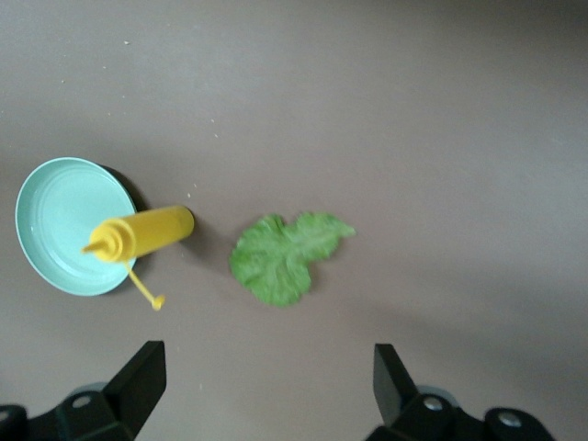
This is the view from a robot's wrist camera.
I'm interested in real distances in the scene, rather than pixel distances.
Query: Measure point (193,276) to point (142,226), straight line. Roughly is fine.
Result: 0.15 m
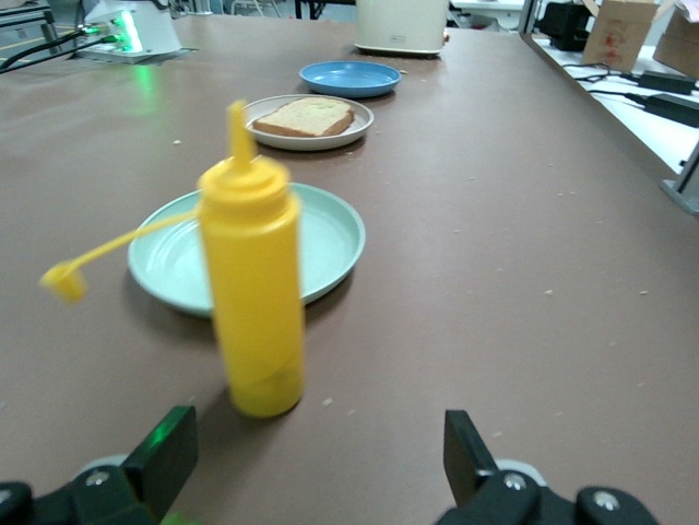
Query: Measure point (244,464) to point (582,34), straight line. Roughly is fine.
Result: 1.54 m
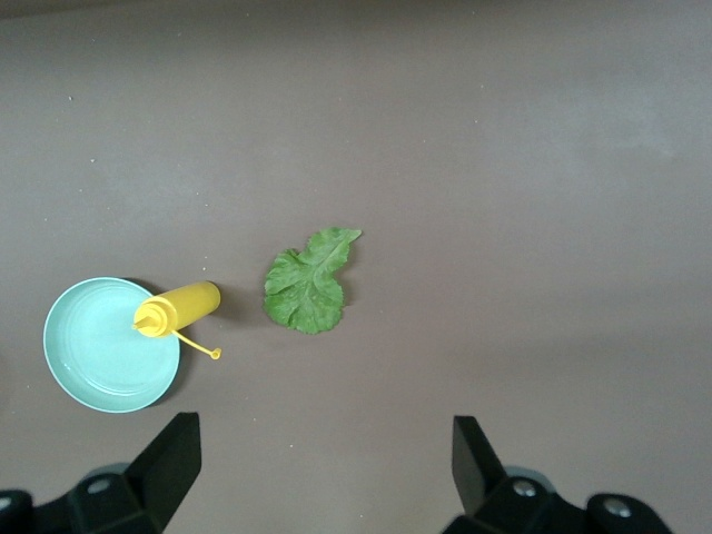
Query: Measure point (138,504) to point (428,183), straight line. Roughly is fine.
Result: 0.53 m
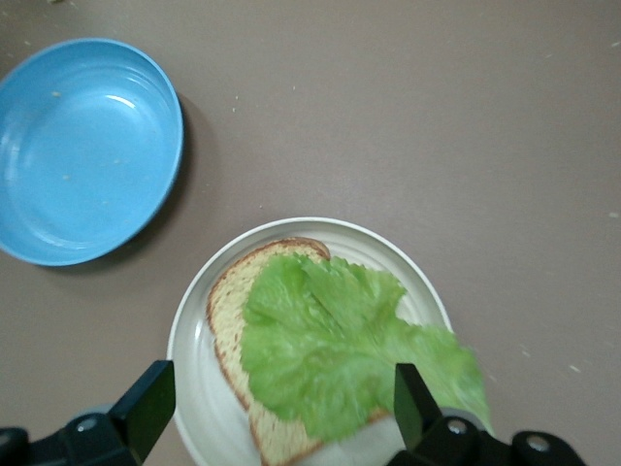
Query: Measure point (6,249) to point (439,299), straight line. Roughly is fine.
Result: 0.34 m
